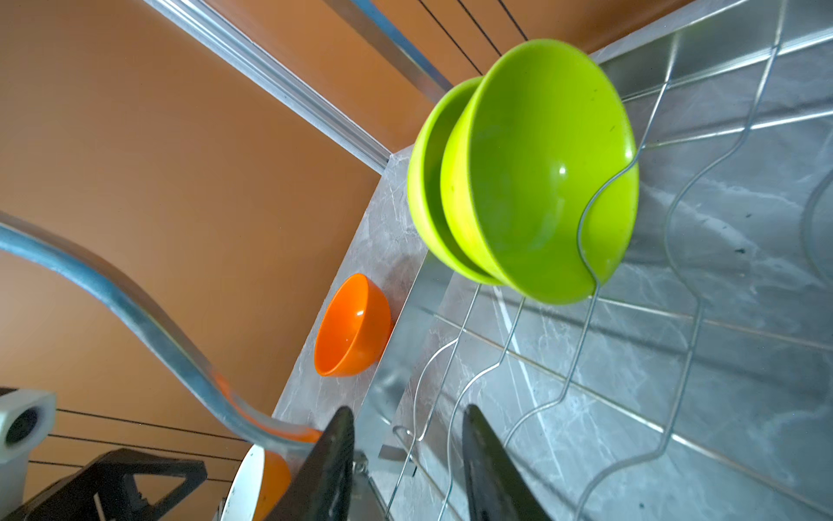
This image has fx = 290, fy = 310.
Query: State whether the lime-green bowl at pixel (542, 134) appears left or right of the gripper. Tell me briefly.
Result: Right, judging by the image.
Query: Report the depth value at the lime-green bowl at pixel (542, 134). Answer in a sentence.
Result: It's 0.169 m away.
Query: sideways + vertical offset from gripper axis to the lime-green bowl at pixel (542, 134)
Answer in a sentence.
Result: Go 0.076 m right and 0.070 m up.
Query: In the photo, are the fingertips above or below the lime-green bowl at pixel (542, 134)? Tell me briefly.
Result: In the photo, the fingertips are below the lime-green bowl at pixel (542, 134).
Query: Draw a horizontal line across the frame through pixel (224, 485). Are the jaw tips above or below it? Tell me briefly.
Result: In the frame, the jaw tips are above pixel (224, 485).
